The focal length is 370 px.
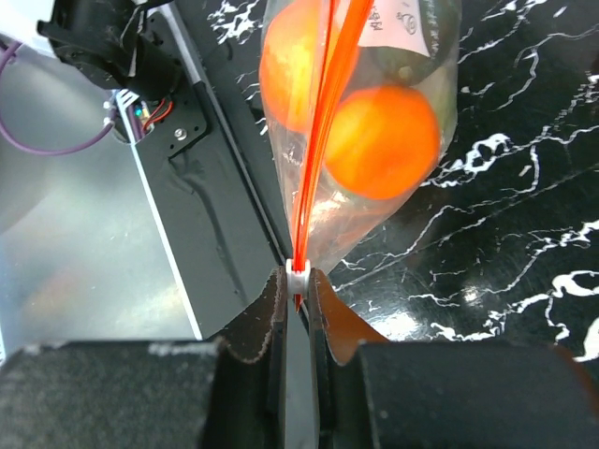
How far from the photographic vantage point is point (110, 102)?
0.504m

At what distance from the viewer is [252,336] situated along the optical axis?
80 millimetres

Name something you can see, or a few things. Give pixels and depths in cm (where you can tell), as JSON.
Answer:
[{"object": "white slider", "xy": [298, 275], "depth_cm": 13.9}, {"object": "orange fruit", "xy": [379, 140]}]

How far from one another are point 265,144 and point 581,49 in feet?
0.984

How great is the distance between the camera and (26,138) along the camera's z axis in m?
0.572

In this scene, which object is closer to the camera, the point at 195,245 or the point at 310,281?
the point at 310,281

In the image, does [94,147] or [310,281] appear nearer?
[310,281]

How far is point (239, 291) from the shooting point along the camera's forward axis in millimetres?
400

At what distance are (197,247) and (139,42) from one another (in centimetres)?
23.2

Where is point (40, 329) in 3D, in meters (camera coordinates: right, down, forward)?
(-0.374, 0.144, 0.516)

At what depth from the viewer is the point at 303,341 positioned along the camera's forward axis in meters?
0.367

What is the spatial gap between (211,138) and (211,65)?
9.6 centimetres

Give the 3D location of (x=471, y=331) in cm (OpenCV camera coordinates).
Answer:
(14.4, 8.9, 31.3)

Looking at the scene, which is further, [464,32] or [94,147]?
[94,147]

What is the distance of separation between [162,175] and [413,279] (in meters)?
0.321

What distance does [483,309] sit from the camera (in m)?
0.311

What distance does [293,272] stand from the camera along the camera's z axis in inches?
5.48

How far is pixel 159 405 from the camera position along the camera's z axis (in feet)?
0.100
